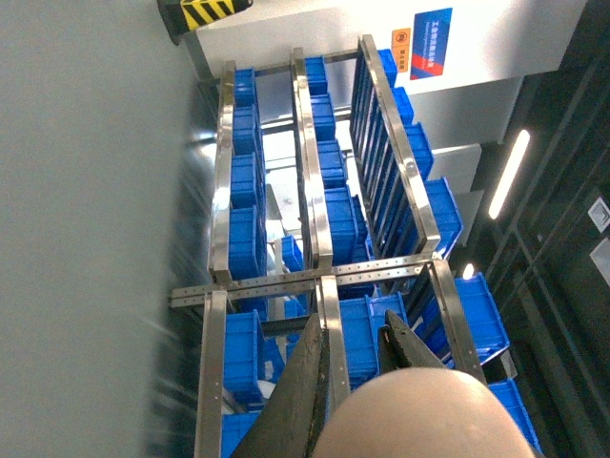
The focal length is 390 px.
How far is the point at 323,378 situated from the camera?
0.087m

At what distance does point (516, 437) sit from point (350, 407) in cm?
2.9

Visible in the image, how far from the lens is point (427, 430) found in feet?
0.215

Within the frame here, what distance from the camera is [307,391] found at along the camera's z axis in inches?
3.06

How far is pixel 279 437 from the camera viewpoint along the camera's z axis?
2.66 inches

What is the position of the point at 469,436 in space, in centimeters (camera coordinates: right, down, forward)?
(2.6, 3.3, 6.4)

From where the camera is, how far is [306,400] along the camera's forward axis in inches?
3.00

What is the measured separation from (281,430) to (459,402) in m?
0.033

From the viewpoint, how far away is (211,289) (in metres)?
2.039

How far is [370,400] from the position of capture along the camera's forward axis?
74 mm

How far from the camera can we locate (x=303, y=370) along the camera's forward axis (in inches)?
3.17

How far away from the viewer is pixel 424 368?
0.255 ft

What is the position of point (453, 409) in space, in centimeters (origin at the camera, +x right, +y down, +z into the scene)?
(2.5, 3.0, 6.8)

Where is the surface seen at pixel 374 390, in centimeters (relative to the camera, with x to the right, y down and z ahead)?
(1.2, 3.0, 7.5)
